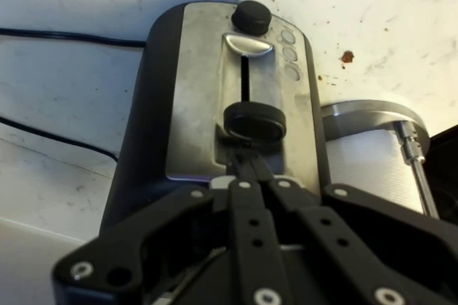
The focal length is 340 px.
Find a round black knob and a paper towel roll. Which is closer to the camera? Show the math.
Round black knob: pixel (252, 16), depth ≈ 23.7 cm
Paper towel roll: pixel (368, 167), depth ≈ 34.5 cm
Depths: 23.7 < 34.5
Closer to the camera: round black knob
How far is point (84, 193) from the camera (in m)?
0.500
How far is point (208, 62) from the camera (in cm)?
22.1
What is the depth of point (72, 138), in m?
0.456
